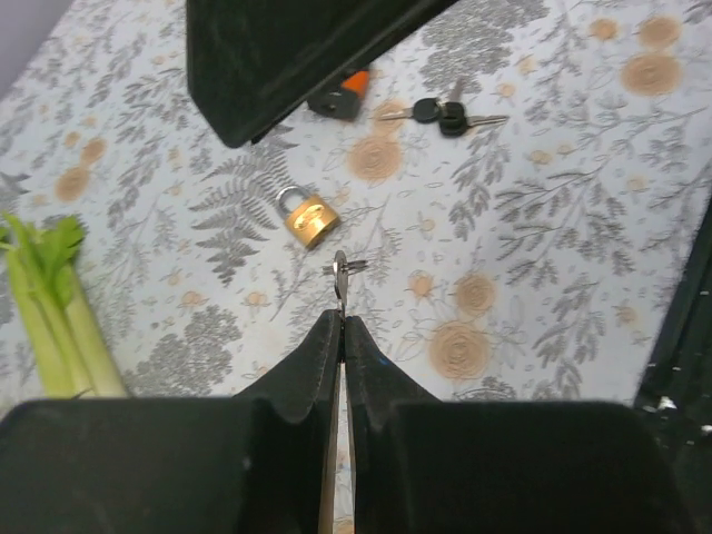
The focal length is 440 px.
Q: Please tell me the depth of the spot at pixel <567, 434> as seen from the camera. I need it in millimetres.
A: 33 millimetres
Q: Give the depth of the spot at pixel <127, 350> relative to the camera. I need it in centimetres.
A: 36.6 centimetres
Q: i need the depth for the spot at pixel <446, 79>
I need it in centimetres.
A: 37.4 centimetres
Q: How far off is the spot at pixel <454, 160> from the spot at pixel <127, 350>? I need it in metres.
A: 0.313 metres
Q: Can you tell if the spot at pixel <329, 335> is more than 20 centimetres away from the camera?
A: nope
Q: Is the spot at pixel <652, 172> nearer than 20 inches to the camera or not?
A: yep
